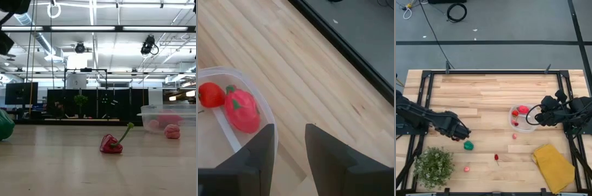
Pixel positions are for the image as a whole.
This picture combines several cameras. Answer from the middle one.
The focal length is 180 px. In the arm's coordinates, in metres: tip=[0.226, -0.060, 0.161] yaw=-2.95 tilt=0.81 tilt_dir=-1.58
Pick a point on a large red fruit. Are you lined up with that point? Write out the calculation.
Large red fruit: pixel (241, 110)
Going straight down, the gripper lands at: (258, 159)
Gap right in the image ≈ -0.032 m
Gap up in the image ≈ 0.058 m
Image right, in the arm's axes = (cos(yaw), sin(yaw)) = (cos(-2.95), sin(-2.95)) = (-0.982, -0.190)
Image up, in the arm's axes = (-sin(yaw), cos(yaw)) = (0.190, -0.982)
Move = gap right × image right + gap up × image up = -0.032 × (-0.982, -0.190) + 0.058 × (0.190, -0.982) = (0.042, -0.051) m
New position = tip + move = (0.226, -0.060) + (0.042, -0.051) = (0.268, -0.111) m
Length of the move = √(0.042² + (-0.051)²) = 0.066 m
Lined up (within 0.02 m)? 0.066 ≥ 0.02, so no
